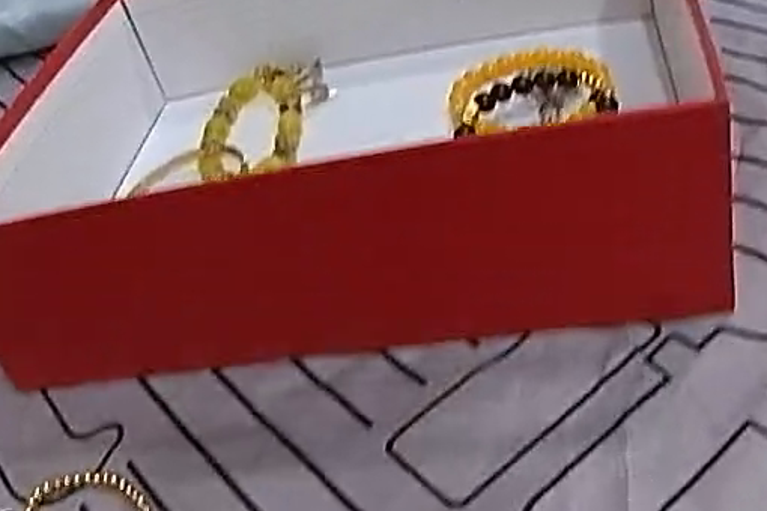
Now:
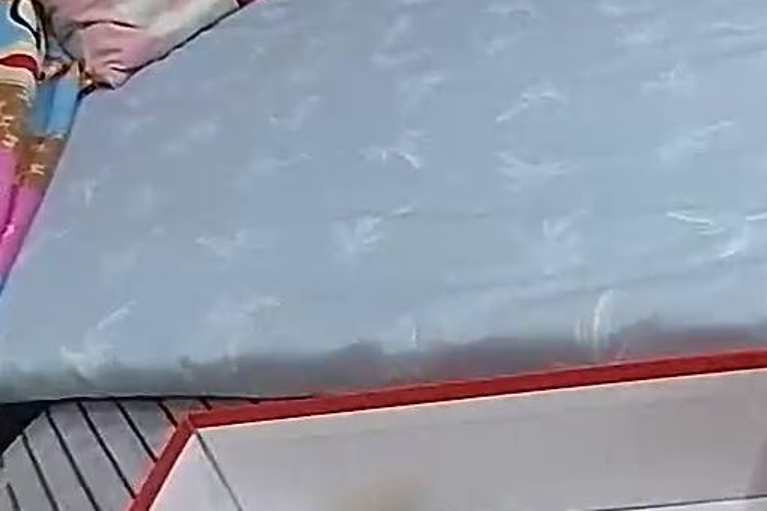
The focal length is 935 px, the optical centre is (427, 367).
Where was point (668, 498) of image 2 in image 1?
[529, 24]
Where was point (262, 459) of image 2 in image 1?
[176, 21]
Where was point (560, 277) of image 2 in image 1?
out of view
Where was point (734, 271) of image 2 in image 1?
out of view
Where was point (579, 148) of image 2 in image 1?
out of view
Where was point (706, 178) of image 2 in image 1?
out of view
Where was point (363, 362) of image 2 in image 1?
out of view
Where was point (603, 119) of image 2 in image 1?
out of view
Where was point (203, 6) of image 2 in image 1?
out of view
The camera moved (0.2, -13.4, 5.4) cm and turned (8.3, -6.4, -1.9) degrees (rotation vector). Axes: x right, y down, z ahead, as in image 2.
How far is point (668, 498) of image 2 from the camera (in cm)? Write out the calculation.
In image 1: (529, 24)
Lens distortion: too large to triangulate
Depth ~ 32.6 cm
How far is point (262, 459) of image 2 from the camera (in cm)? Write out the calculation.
In image 1: (176, 21)
Lens distortion: too large to triangulate
Depth ~ 35.4 cm
